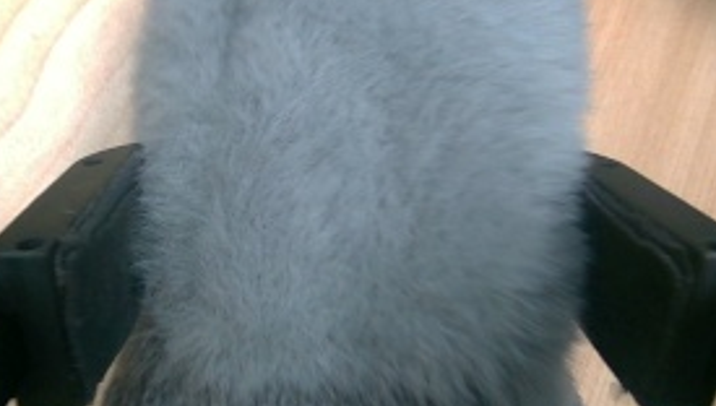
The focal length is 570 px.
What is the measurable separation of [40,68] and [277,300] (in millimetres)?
112

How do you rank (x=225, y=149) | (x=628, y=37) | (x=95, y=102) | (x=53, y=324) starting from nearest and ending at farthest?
(x=53, y=324) < (x=225, y=149) < (x=95, y=102) < (x=628, y=37)

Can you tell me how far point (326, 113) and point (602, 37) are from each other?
15.4 cm

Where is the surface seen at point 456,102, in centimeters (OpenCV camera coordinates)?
(1.6, -1.7, 9.7)

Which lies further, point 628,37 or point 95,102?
point 628,37

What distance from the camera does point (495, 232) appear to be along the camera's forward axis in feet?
0.30

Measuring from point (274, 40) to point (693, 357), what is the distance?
81 mm

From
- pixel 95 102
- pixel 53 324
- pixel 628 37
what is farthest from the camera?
pixel 628 37

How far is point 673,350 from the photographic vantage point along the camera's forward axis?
0.08 meters

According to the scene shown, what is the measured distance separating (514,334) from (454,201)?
0.86 inches

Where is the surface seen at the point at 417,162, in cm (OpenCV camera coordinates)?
(0.9, -0.7, 9.4)

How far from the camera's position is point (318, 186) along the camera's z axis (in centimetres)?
9.2

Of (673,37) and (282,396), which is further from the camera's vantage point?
(673,37)

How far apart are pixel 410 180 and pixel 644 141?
142 mm

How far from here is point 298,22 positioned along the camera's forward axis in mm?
104

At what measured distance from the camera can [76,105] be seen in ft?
0.49

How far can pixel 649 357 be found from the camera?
3.13 inches

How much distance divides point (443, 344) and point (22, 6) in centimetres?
14.9

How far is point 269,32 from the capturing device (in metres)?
0.10

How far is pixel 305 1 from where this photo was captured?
0.347ft

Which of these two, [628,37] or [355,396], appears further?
[628,37]

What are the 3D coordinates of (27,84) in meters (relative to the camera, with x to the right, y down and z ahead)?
(-0.091, -0.033, 0.147)

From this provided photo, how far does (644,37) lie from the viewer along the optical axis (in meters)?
0.22
